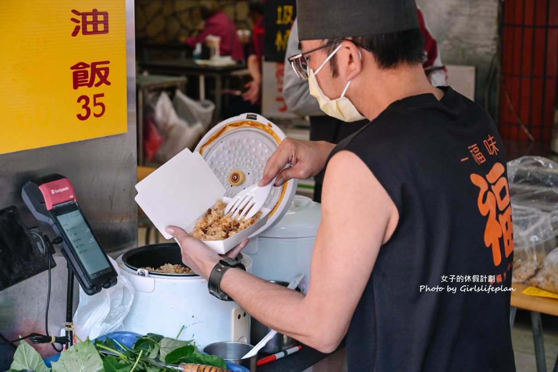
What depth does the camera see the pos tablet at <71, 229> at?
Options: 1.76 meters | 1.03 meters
1.76 meters
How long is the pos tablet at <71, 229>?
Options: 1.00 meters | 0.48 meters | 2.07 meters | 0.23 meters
0.23 meters
